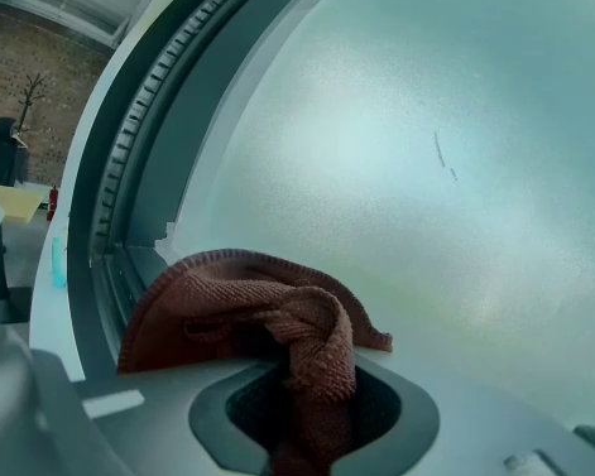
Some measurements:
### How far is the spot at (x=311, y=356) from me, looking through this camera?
Approx. 6.8 cm.

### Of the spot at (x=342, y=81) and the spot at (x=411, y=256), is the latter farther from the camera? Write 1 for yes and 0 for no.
0

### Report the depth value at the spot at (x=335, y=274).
Approx. 10.9 cm.

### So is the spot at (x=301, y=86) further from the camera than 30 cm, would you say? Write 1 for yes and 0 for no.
0

